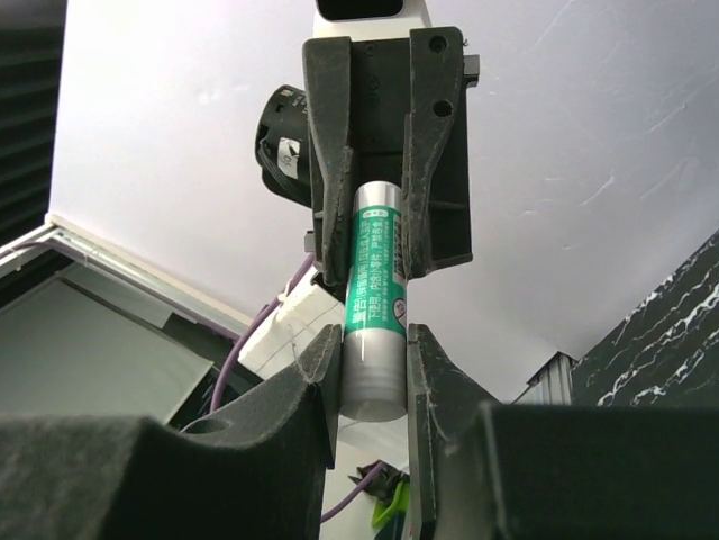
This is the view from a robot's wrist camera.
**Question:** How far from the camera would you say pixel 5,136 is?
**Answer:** about 256.3 cm

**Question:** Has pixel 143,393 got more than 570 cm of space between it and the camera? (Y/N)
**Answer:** N

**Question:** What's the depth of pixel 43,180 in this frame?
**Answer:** about 289.9 cm

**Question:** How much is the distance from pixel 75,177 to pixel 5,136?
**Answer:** about 212.8 cm

